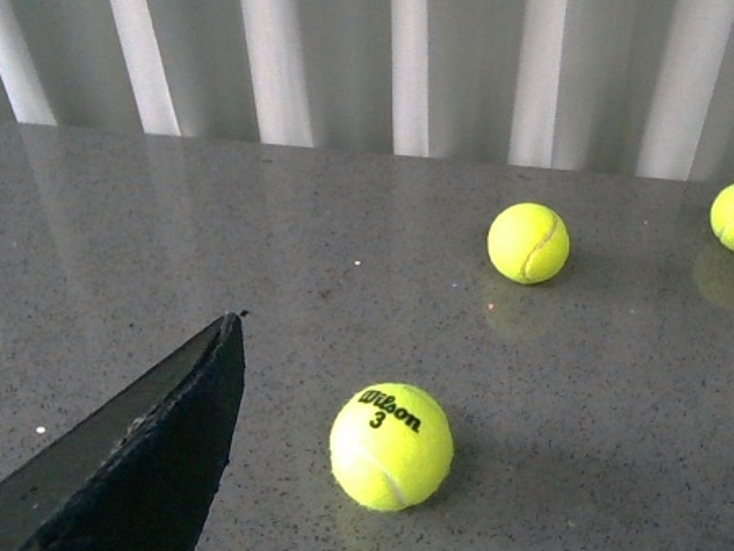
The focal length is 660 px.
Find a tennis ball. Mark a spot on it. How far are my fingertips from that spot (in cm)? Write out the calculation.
Where the fingertips would meet: pixel (502, 343), depth ~ 10.2 cm
Tennis ball: pixel (389, 434), depth ~ 34.1 cm
Forward = object depth - fingertip depth = 34.1 - 10.2 = 23.9 cm
Right of the fingertips ~ -3.8 cm
Down from the fingertips ~ 9.8 cm
Straight-line distance = sqrt(forward**2 + right**2 + down**2) = sqrt(23.9**2 + (-3.8)**2 + 9.8**2) = 26.1 cm
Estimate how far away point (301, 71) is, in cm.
70.3
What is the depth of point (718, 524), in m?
0.366
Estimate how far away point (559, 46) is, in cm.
65.0
